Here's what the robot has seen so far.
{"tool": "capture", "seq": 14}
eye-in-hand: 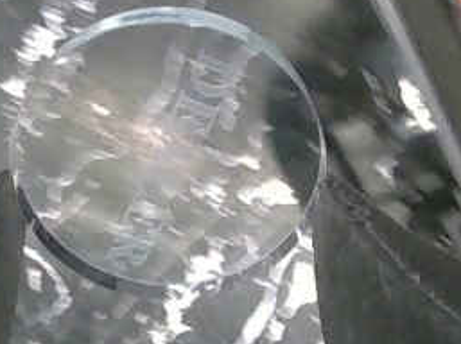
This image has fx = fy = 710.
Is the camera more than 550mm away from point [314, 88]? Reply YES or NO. NO
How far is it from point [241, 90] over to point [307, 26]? 153mm
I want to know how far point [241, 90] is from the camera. 140mm
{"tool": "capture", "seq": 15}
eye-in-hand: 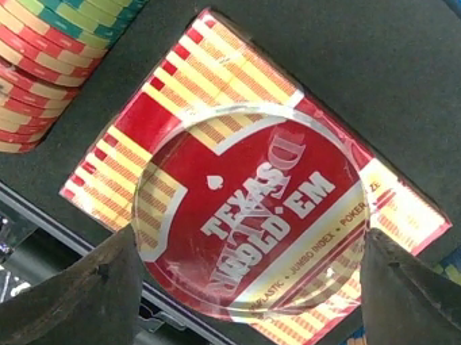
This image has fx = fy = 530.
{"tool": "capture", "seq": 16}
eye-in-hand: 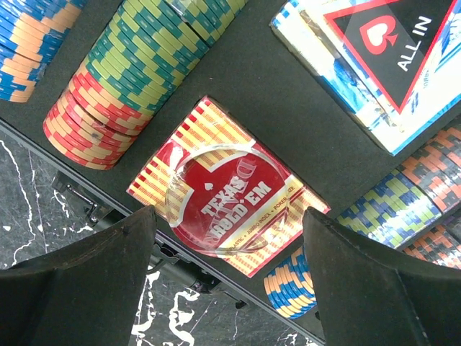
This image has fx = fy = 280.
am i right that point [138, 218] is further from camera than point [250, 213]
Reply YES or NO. NO
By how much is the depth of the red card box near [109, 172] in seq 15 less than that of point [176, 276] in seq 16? 76mm
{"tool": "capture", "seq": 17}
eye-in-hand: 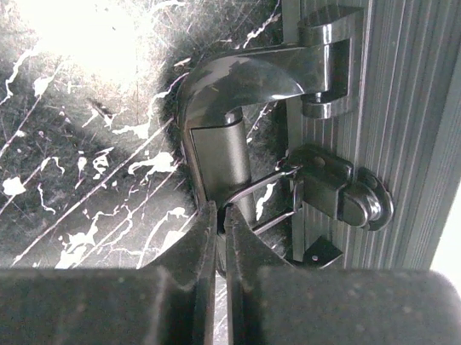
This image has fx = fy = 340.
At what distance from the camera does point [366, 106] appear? 127mm
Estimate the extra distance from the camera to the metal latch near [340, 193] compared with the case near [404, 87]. 33mm
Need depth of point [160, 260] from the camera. 84mm
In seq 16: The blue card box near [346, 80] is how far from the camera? 127mm
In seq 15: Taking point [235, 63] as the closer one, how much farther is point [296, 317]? 30mm
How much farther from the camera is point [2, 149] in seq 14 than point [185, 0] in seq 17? 179mm
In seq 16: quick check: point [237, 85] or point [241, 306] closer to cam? Point [237, 85]
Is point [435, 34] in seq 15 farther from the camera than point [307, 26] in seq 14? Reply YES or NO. NO
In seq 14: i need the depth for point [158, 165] 147mm
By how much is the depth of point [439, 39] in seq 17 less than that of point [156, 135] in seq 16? 49mm
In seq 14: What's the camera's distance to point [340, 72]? 291mm
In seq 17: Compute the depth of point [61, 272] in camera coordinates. 34mm
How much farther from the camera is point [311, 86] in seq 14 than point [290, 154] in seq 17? 127mm
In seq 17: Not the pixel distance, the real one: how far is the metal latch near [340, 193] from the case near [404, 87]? 51mm
